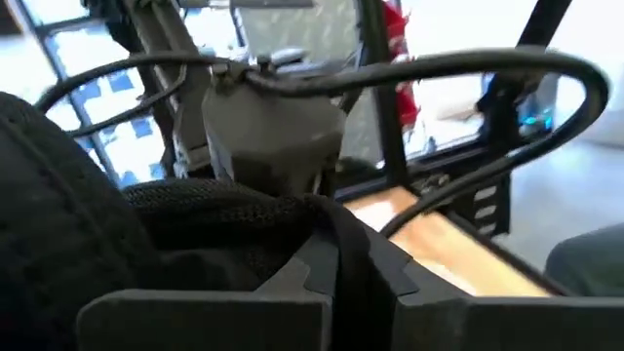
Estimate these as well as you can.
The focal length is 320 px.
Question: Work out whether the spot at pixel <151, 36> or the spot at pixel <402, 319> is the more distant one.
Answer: The spot at pixel <151, 36> lies farther out.

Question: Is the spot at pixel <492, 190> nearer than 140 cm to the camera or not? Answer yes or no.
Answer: Yes.

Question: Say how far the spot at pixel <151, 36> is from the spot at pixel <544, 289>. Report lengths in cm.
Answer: 45.4 cm or so.

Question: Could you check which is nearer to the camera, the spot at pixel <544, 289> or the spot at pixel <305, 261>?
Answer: The spot at pixel <305, 261> is nearer the lens.

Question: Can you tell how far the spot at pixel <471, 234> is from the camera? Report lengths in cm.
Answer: The camera is 42.4 cm from the spot at pixel <471, 234>.

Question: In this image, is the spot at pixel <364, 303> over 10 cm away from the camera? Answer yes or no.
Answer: No.

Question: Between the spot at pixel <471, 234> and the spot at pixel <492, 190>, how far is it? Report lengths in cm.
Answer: Around 23.6 cm, point to point.

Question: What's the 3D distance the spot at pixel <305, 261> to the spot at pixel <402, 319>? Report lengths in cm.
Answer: They're about 2.5 cm apart.

